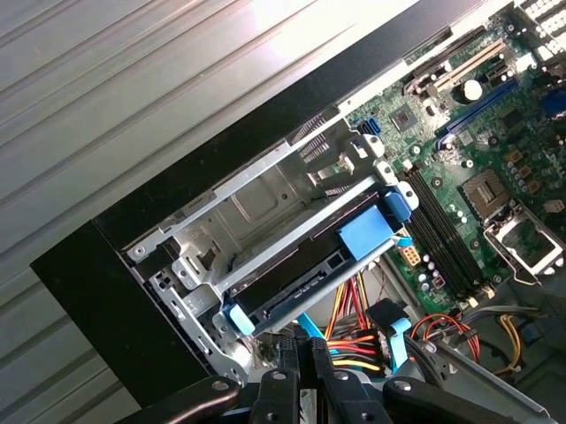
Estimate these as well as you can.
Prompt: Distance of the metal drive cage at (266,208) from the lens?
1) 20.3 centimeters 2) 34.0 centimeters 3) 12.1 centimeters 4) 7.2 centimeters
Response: 2

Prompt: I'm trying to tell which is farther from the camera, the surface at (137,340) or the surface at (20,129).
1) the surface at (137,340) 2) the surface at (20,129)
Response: 2

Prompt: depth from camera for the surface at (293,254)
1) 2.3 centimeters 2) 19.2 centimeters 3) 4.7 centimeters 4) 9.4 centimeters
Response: 2

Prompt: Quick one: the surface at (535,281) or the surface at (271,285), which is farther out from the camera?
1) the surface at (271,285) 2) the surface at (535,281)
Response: 2

